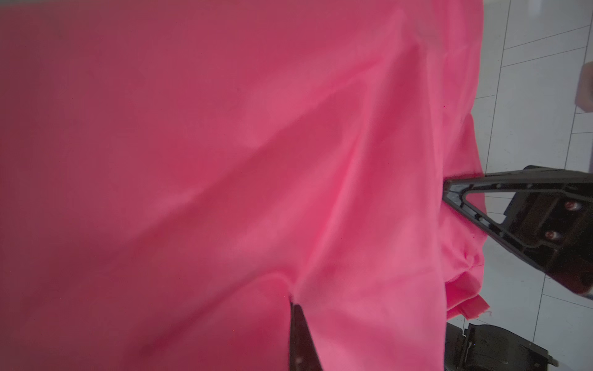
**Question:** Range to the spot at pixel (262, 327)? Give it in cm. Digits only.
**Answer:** 9.8

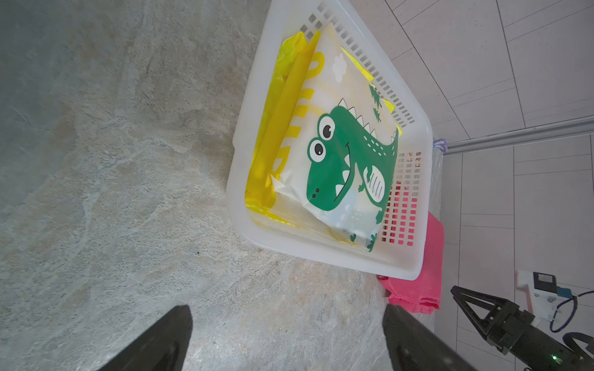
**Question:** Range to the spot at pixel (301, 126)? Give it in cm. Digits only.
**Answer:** 21.6

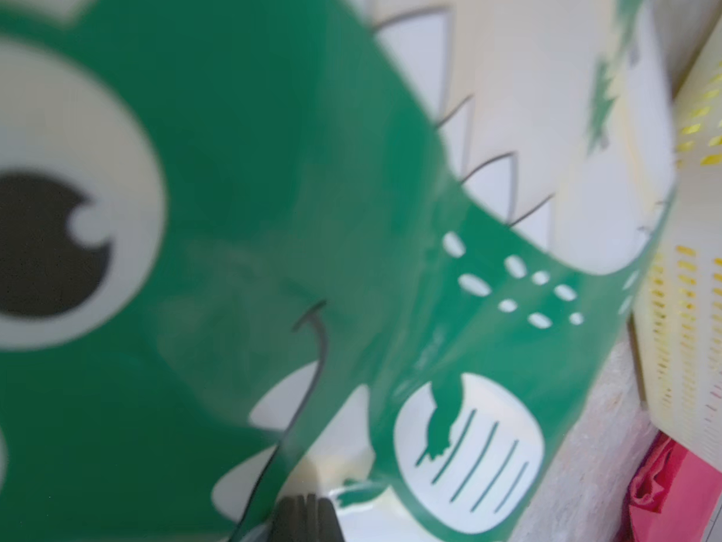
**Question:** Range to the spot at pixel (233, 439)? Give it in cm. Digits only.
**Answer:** 8.2

